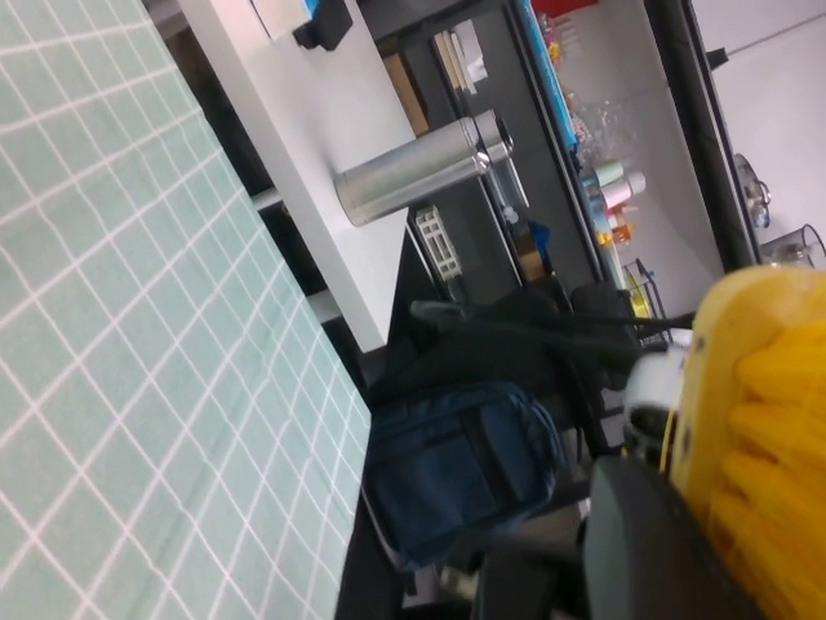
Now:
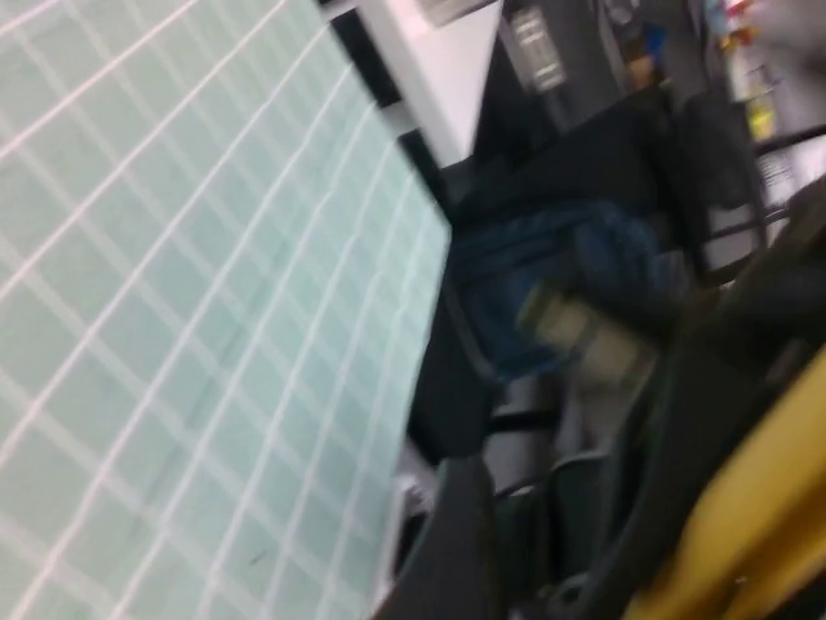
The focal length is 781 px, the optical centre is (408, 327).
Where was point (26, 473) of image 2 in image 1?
out of view
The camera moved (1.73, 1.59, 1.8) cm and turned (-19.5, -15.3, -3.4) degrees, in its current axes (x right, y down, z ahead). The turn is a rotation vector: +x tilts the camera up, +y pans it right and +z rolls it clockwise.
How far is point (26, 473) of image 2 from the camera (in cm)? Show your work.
In image 1: out of view, so can't triangulate
Depth ~ 32.7 cm
